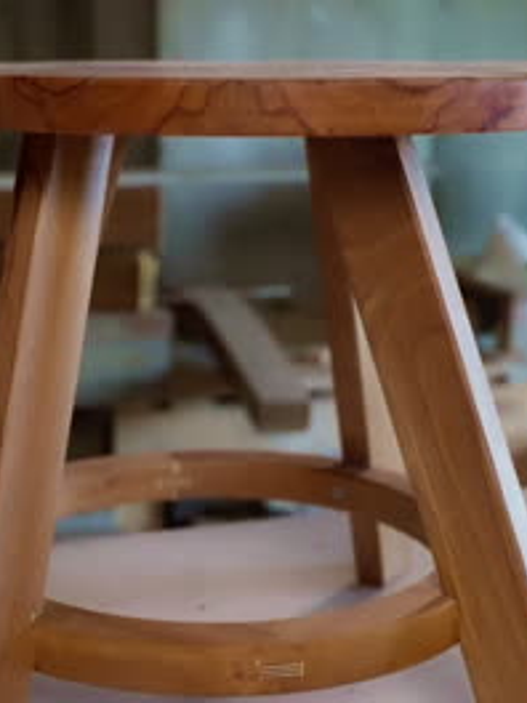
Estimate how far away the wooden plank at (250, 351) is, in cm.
197.9
